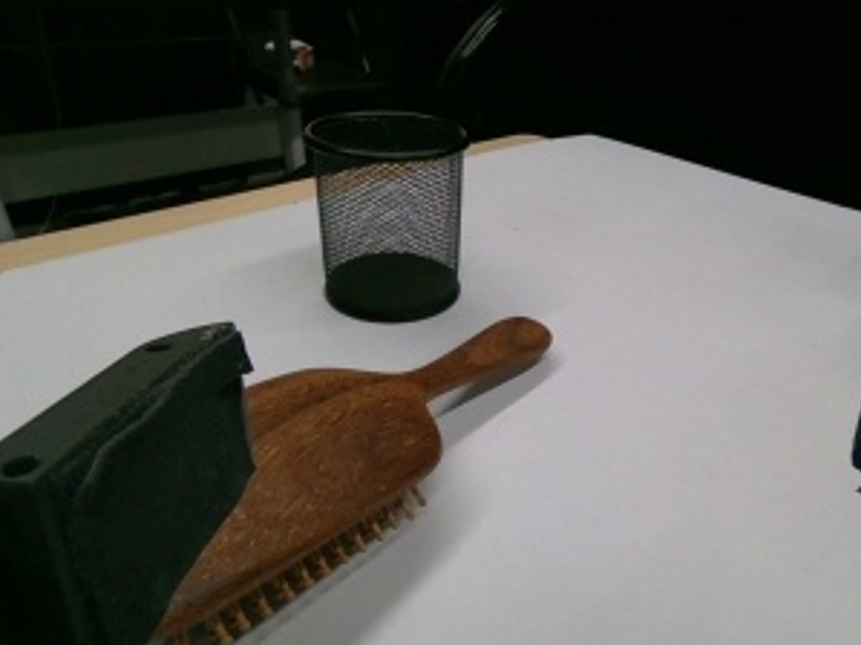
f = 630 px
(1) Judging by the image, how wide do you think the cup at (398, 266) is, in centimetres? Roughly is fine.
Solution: Around 8 cm, I'd say.
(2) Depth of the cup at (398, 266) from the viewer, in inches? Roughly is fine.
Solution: I'd say 14 in.
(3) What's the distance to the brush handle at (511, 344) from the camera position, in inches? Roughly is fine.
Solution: Close to 12 in.
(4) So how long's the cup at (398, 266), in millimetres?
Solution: About 127 mm, I think.
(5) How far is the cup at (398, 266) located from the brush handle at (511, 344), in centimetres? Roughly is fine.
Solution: roughly 8 cm
